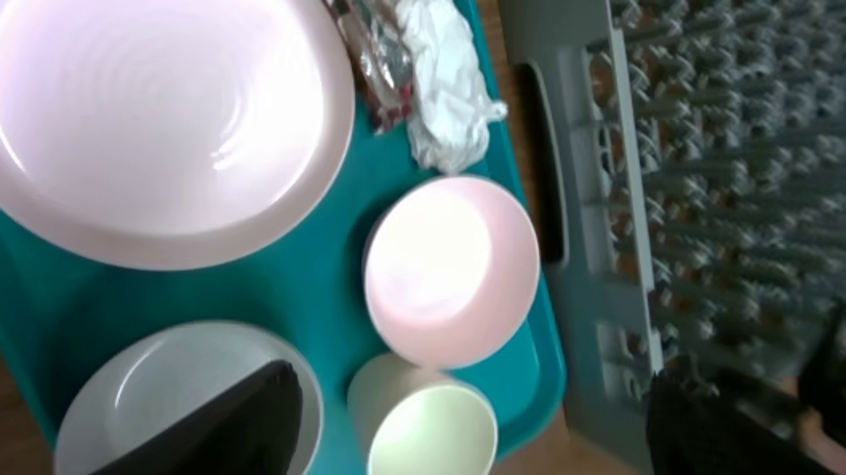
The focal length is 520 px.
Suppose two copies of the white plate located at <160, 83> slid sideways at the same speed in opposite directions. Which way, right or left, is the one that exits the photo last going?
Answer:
Right.
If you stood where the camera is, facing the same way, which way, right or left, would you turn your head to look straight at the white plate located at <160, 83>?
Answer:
Left.
